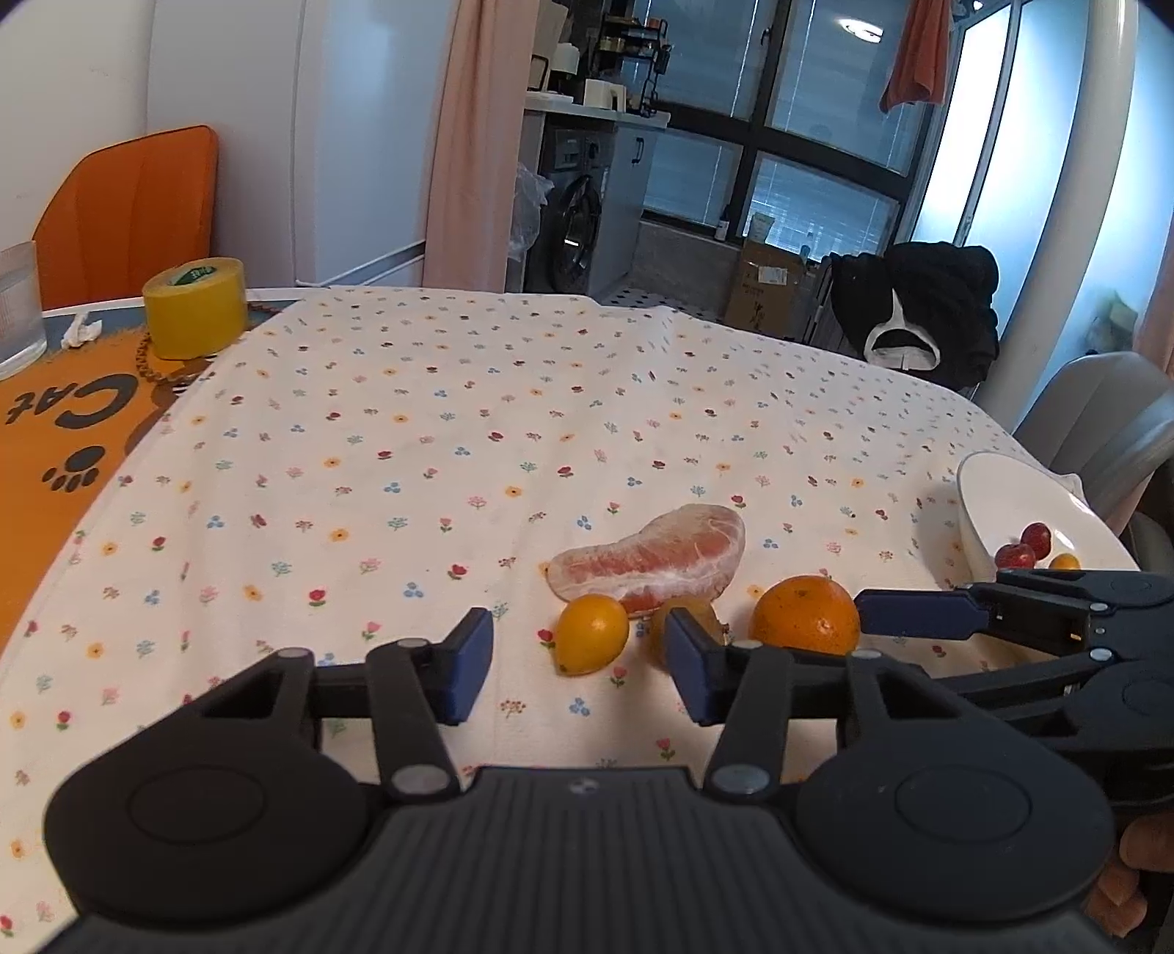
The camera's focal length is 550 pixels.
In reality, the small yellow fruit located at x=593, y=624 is 0.024 meters wide.
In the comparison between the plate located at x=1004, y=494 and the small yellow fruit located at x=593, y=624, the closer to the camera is the small yellow fruit.
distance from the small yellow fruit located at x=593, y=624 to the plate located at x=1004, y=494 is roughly 0.304 meters
